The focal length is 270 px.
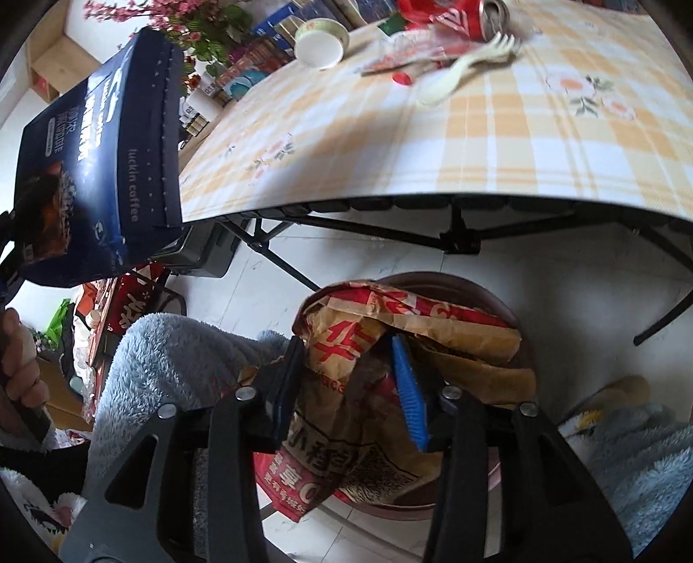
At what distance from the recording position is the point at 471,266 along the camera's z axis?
59.5 cm

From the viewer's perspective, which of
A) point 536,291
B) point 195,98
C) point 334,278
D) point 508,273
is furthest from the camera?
point 195,98

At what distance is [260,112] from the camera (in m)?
0.37

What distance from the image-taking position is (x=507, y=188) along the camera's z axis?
0.320 feet

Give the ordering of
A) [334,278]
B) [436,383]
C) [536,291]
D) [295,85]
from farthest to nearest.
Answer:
[334,278] → [536,291] → [295,85] → [436,383]

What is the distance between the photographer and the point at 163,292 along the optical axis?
4.890 ft

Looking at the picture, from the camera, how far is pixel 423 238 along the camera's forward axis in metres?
0.32

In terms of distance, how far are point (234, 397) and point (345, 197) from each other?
119mm

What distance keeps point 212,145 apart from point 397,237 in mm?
434

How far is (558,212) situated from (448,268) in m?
0.56

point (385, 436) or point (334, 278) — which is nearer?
point (385, 436)

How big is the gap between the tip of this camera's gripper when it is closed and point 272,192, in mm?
139

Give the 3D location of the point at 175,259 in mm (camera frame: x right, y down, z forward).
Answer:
(-834, -89, 1106)

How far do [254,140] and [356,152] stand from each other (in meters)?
0.21

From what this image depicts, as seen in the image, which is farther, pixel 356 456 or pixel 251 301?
pixel 251 301

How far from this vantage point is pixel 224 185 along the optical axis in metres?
0.28

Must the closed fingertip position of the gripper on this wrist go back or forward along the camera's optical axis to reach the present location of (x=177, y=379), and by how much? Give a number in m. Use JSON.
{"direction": "forward", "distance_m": 0.094}

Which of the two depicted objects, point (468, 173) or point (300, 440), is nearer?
point (300, 440)

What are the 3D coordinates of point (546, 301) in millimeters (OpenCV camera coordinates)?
(438, 52, 463)

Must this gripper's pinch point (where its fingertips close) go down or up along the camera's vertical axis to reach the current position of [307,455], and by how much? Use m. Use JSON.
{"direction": "down", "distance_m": 0.027}

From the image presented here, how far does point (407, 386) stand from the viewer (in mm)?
80

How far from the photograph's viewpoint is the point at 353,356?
0.317ft

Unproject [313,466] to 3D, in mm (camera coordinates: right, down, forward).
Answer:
(-12, 68, 78)

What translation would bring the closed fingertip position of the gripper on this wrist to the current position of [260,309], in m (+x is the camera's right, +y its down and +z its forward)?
(-0.314, 0.079, 0.793)

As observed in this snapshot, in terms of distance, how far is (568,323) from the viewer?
41.8 cm

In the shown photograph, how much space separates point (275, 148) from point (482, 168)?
207 millimetres

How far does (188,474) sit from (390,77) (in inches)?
11.72
